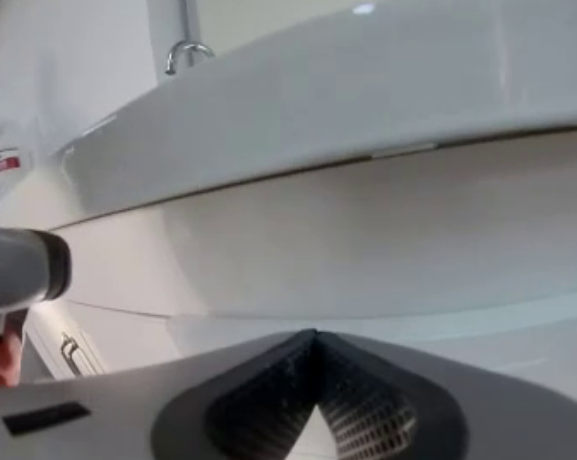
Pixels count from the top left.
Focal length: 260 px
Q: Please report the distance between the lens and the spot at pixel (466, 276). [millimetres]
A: 112
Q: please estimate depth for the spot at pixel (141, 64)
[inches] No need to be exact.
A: 24
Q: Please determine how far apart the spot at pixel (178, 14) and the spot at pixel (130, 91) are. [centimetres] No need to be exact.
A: 29
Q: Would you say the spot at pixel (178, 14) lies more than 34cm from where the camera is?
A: Yep
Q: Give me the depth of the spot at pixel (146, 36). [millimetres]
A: 585
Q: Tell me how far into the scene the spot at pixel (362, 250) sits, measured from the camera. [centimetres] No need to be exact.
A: 13
